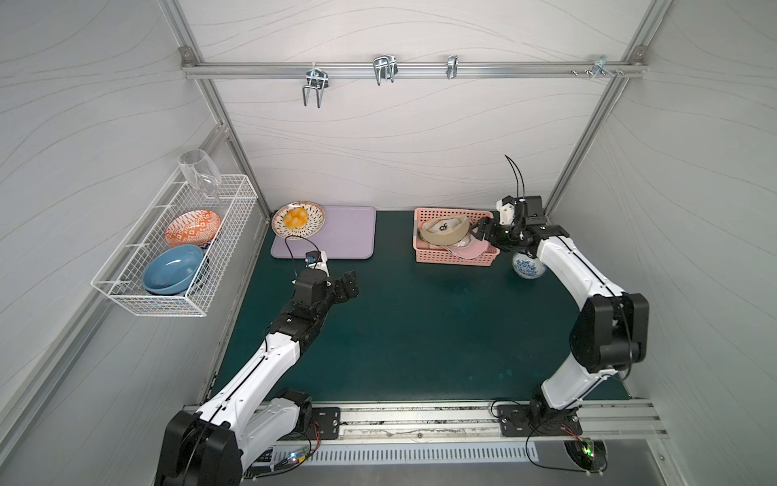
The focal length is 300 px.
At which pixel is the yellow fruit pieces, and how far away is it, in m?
(297, 217), 1.160 m
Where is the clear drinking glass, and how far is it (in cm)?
(206, 176), 69.9 cm
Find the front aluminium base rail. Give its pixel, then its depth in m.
(442, 424), 0.761 m
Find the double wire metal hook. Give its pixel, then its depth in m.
(317, 78), 0.794 m
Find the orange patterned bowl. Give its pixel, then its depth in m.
(198, 227), 0.729 m
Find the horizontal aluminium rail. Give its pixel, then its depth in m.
(211, 67), 0.814 m
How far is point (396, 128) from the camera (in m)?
0.970
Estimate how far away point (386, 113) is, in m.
0.946
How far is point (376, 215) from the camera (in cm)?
121.4
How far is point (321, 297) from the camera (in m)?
0.641
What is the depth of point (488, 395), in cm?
80.0
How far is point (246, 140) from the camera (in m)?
1.008
